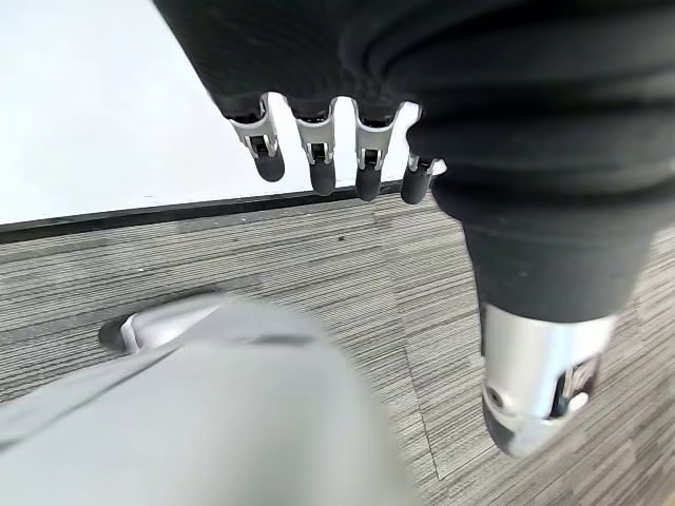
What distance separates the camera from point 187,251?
572 mm

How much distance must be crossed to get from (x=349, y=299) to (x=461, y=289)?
302 mm

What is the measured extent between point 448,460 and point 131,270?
0.736 metres

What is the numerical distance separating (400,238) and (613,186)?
2.332 feet

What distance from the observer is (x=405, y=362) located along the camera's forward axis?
72.0 centimetres

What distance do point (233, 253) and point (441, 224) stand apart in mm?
490

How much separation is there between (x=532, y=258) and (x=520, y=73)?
0.102ft

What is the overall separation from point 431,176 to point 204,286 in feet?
1.684

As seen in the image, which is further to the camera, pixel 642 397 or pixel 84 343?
pixel 642 397

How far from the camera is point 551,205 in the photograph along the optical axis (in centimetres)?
5.5

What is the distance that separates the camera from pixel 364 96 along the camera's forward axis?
8.1 centimetres

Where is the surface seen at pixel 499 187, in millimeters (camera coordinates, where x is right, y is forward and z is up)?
(28, 60, 15)

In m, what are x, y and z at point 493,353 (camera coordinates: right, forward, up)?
(0.037, 0.084, -0.021)

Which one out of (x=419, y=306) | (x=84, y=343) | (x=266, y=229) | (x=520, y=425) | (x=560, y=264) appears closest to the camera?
(x=560, y=264)

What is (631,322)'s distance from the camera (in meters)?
1.127

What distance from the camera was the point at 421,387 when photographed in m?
0.730

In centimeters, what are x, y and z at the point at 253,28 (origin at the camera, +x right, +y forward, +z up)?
(-1.7, 6.3, 4.6)

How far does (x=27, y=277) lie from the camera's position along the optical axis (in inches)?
19.09

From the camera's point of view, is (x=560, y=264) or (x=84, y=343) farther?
(x=84, y=343)

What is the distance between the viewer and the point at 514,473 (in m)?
0.813

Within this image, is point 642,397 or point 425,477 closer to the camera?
point 425,477

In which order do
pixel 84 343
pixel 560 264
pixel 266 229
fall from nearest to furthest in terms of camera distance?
pixel 560 264 → pixel 84 343 → pixel 266 229

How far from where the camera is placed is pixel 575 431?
36.68 inches
